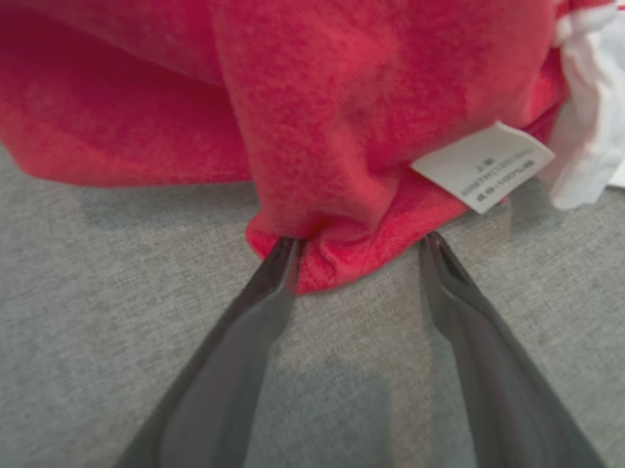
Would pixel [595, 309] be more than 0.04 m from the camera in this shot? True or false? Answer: true
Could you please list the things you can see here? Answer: There is a red cloth item with a small white printed label, some white material at the right, two dark gripper fingers and a grey surface.
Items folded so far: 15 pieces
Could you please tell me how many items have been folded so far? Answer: 15 pieces
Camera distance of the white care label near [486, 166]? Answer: 0.080 m
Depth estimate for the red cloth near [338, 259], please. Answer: 0.092 m
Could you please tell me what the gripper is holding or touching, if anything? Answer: It appears to be touching red fabric.
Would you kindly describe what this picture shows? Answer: A gripper with two dark fingers is reaching toward a crumpled piece of red fabric with a white label, lying on a grey surface.
